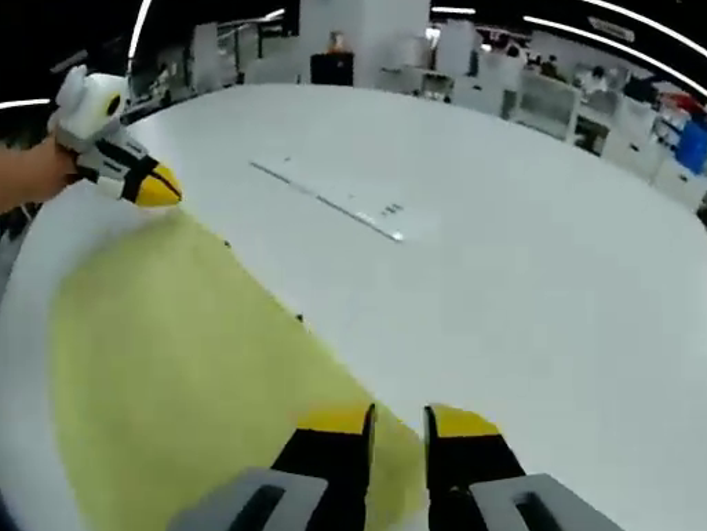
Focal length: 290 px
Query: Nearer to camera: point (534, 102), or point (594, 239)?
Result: point (594, 239)
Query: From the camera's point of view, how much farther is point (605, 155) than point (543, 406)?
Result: 124 centimetres
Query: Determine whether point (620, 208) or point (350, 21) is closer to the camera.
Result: point (620, 208)
